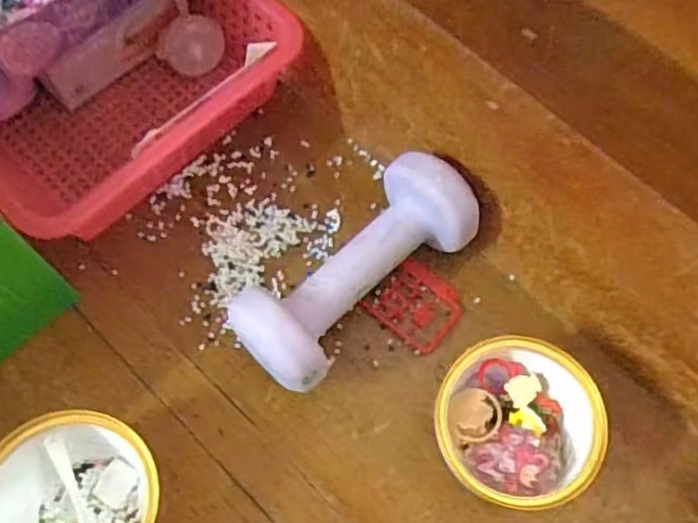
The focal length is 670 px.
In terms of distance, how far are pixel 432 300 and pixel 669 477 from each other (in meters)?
0.192

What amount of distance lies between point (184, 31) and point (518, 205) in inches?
11.51

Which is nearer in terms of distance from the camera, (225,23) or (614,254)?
(614,254)

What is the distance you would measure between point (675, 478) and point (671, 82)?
262 mm

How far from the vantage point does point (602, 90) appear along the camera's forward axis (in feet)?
1.135

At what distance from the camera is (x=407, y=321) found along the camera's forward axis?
1.552 ft

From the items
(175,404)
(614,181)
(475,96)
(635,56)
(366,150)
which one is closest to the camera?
(635,56)

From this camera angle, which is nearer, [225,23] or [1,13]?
[1,13]

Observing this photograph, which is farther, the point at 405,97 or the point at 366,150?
the point at 366,150

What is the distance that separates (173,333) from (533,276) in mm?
258

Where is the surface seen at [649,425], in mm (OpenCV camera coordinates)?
(201, 110, 446)

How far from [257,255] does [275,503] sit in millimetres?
172

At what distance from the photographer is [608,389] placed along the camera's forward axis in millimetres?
457

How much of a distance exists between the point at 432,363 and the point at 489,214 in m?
0.113

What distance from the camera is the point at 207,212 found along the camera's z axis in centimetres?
50.2

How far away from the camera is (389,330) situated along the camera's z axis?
470 millimetres

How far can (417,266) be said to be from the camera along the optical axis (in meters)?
0.485

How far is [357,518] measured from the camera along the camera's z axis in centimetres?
42.8

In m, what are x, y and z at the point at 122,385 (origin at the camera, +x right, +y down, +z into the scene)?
(-0.155, 0.085, 0.456)

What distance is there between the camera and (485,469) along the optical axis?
0.412m

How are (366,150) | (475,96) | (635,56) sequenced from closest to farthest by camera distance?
(635,56)
(475,96)
(366,150)

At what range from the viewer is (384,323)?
471mm

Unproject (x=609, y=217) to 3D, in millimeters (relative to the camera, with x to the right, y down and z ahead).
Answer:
(153, -26, 391)
